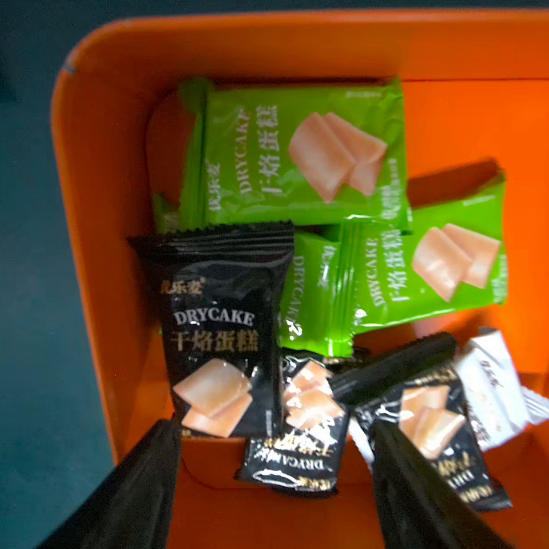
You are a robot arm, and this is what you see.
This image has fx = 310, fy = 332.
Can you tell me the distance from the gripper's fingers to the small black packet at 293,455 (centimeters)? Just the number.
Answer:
4.9
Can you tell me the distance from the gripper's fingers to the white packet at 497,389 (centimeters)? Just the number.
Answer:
10.3
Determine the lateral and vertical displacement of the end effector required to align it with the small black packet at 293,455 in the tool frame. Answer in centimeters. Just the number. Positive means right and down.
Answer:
[0.7, 4.3]
